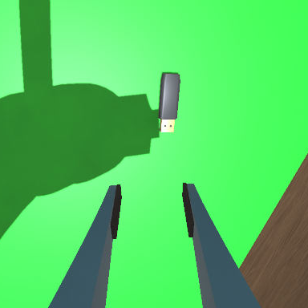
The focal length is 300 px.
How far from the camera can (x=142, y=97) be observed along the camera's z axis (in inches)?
10.00

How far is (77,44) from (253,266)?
150.2 centimetres

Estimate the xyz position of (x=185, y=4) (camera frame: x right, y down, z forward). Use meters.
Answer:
(0.025, -0.121, 0.240)

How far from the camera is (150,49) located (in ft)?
0.80

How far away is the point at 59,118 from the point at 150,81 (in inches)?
3.22

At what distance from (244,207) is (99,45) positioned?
0.717 ft

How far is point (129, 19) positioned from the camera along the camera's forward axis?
0.761ft

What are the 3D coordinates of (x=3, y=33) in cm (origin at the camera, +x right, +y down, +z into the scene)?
(-10.8, -8.7, 21.2)

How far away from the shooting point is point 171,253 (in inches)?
12.39

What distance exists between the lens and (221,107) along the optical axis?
27.7 cm

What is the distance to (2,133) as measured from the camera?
0.23 meters

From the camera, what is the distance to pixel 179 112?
0.27 meters

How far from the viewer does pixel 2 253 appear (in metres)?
0.26

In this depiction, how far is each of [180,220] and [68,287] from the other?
8.47 inches

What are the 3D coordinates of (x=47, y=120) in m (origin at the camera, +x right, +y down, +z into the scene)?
(-0.087, -0.027, 0.239)

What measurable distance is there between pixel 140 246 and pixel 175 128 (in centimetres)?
12.6

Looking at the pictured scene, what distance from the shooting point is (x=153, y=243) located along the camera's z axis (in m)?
0.30
